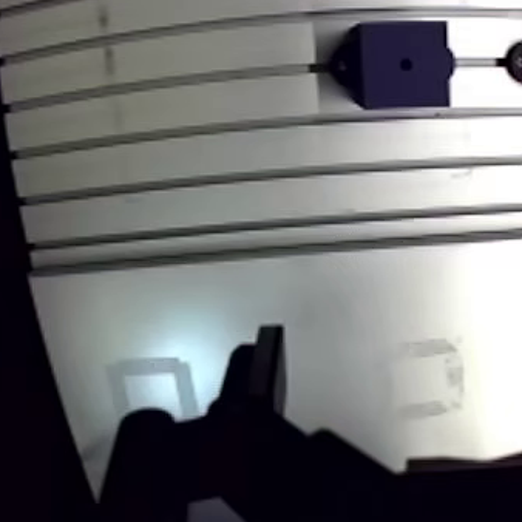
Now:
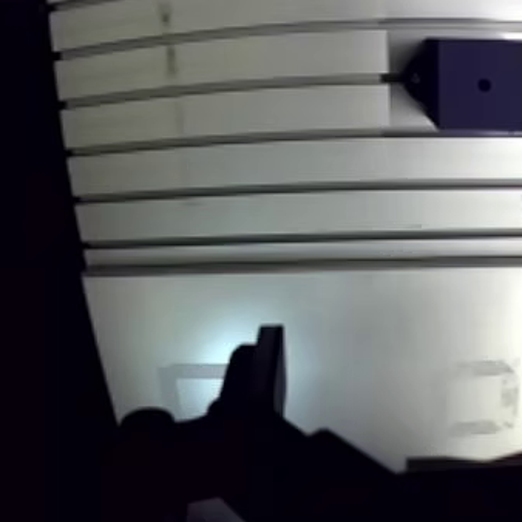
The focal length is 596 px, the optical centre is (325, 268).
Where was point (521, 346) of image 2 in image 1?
[463, 324]
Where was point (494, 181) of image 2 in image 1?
[424, 162]
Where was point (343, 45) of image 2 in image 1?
[272, 38]
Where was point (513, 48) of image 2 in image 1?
[432, 28]
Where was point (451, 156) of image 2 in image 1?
[381, 139]
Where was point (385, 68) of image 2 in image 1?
[312, 58]
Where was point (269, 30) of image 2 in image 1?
[202, 27]
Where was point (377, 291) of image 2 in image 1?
[316, 275]
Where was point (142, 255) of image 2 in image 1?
[87, 253]
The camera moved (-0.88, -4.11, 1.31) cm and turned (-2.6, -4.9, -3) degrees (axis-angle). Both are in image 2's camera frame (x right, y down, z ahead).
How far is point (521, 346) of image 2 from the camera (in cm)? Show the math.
In image 1: (463, 324)
Lens distortion: too large to triangulate
Depth ≈ 59.5 cm
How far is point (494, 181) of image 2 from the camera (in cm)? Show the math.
In image 1: (424, 162)
Lens distortion: too large to triangulate
Depth ≈ 54.6 cm
